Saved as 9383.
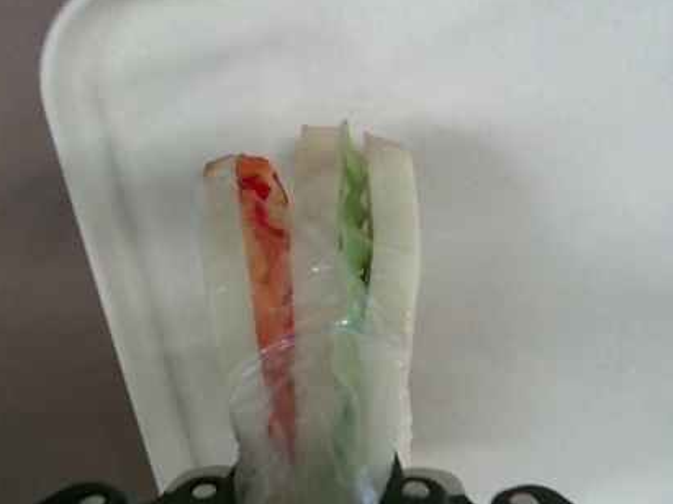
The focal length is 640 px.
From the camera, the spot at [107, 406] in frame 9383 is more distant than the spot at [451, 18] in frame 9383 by 6cm.
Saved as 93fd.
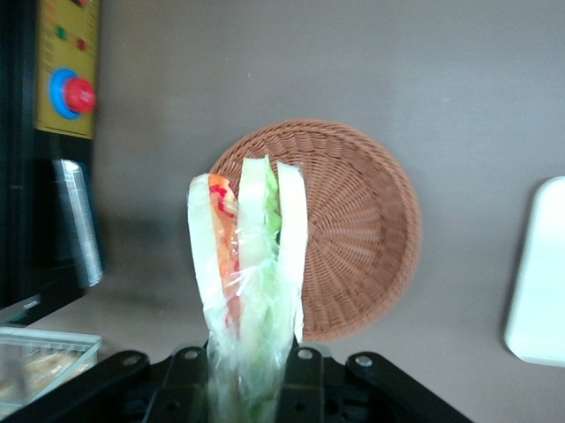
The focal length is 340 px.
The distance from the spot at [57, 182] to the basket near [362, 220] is 39cm.
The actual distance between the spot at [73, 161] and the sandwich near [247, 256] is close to 35cm.
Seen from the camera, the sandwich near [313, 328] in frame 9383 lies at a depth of 13cm.
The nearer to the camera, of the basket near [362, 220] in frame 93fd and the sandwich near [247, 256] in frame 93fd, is the sandwich.
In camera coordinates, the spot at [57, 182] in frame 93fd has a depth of 40cm.
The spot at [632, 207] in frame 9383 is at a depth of 19cm.
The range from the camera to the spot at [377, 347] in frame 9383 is 13cm.
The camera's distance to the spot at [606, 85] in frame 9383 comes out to 18cm.
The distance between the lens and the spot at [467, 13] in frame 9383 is 18cm.
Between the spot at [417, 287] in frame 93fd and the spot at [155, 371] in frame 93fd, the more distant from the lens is the spot at [417, 287] in frame 93fd.
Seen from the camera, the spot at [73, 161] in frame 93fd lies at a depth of 39cm.
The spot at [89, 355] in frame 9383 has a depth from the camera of 23cm.
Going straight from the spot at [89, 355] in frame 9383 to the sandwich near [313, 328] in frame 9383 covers 14cm.
